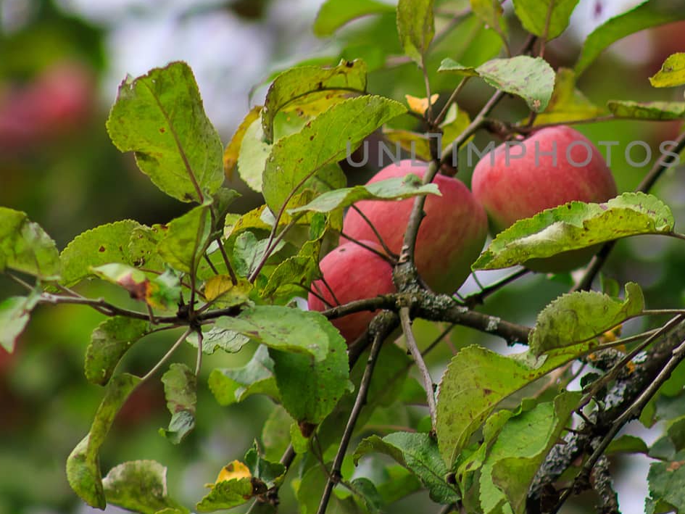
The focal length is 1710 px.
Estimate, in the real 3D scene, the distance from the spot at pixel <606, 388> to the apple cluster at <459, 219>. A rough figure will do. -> About 13 cm.
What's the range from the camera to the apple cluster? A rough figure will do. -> About 92 cm.
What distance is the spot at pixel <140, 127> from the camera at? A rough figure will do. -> About 76 cm.
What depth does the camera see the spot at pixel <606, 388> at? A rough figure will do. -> About 85 cm.
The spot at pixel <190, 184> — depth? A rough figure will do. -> About 78 cm.
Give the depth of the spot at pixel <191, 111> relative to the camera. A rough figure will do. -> About 77 cm.
